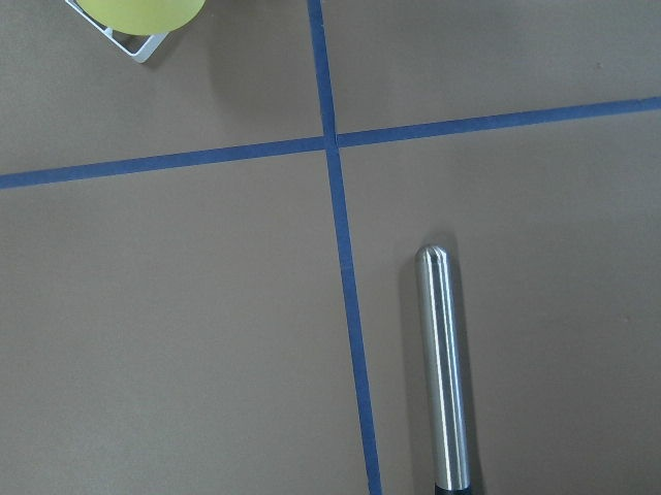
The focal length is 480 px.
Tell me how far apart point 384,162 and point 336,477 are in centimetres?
23.9

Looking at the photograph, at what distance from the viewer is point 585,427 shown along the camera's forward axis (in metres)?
0.367

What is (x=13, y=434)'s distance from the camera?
352 millimetres

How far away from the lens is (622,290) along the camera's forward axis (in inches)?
14.31

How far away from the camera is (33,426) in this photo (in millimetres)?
352

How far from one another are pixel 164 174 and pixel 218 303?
102 mm

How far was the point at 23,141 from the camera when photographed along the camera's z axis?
344 mm

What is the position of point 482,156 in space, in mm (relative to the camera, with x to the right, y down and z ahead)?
(113, -70, 356)

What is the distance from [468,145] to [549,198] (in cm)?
7.3

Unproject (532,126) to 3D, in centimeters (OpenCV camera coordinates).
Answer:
(15.0, -9.2, 35.7)

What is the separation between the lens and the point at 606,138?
0.359m

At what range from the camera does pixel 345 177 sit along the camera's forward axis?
0.353 meters

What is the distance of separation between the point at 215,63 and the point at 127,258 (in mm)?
155

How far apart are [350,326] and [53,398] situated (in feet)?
0.737

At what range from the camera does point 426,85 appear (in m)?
0.353

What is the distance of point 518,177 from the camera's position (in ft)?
1.174

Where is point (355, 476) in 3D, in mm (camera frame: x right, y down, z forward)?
(19, 171, 362)

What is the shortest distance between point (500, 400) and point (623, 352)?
0.101 metres
